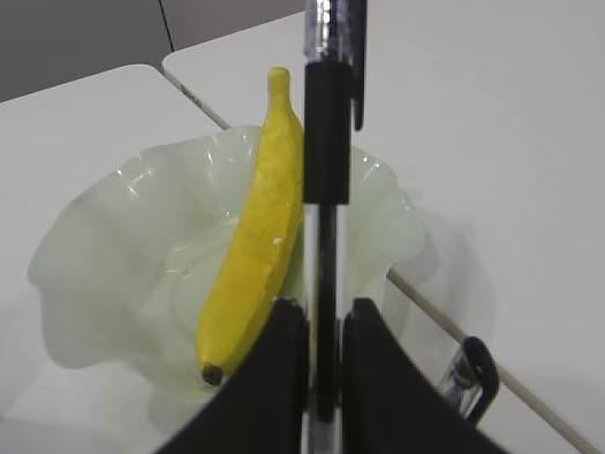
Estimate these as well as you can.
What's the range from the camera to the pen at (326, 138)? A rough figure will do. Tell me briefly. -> Estimated at 10 centimeters.
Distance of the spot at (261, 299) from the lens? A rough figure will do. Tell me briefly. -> Approximately 32 centimeters.
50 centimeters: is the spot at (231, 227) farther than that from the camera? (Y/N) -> N
